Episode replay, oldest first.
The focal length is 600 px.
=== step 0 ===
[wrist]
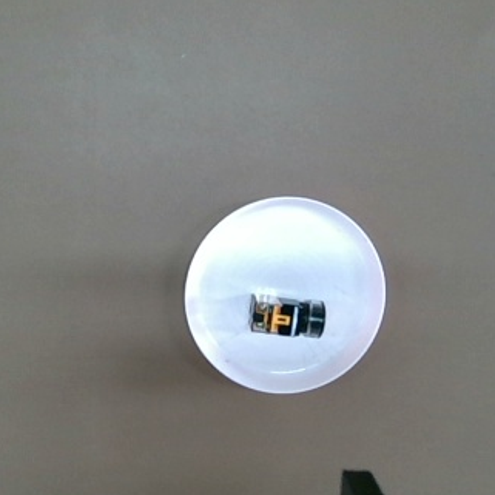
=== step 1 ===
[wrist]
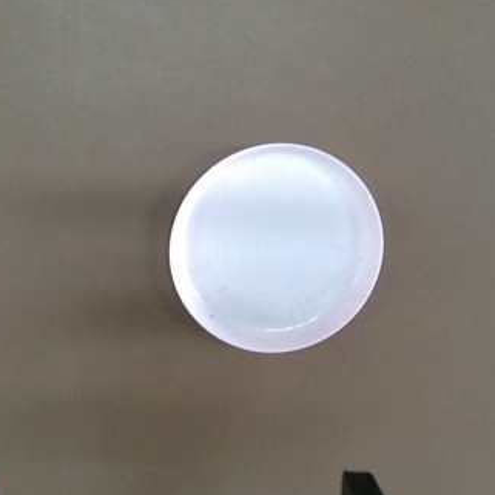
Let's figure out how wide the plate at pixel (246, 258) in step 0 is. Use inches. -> approximately 7.3 inches
